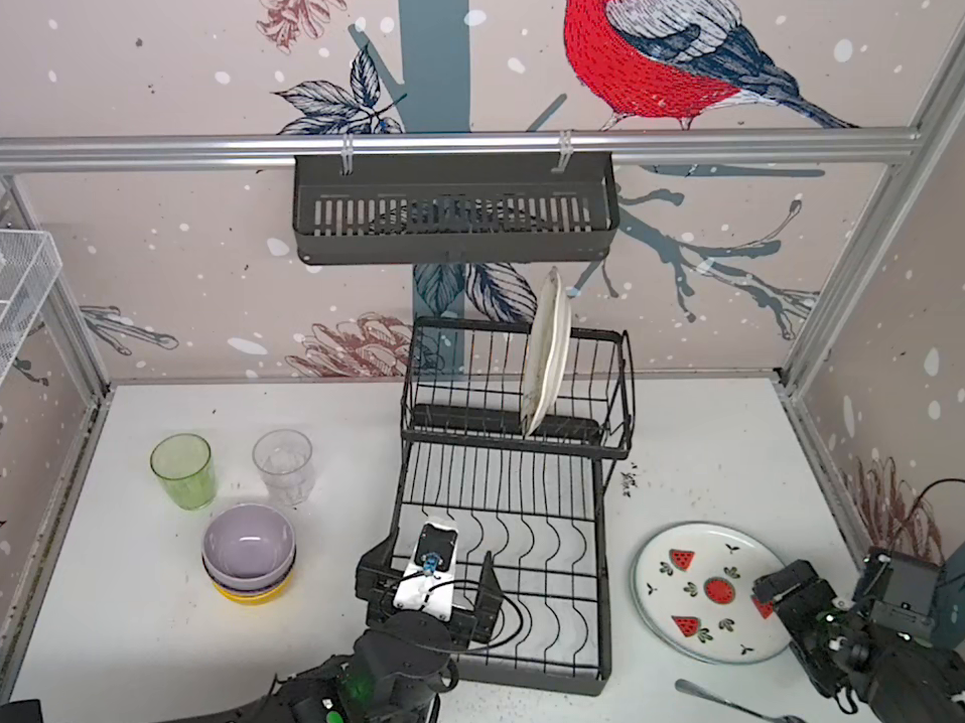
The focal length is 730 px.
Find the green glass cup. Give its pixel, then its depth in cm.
(182, 462), 102.7 cm
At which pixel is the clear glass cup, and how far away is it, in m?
(283, 456), 1.086 m
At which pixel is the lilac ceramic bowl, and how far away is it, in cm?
(251, 548), 95.9 cm
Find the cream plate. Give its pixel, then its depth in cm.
(547, 364), 76.7 cm
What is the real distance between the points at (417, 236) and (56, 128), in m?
0.49
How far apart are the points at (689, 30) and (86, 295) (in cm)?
92.1
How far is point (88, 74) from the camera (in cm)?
90.2
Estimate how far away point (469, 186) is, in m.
0.96
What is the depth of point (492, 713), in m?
0.88
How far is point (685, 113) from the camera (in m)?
0.95
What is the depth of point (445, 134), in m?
0.96
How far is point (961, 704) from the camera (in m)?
0.54
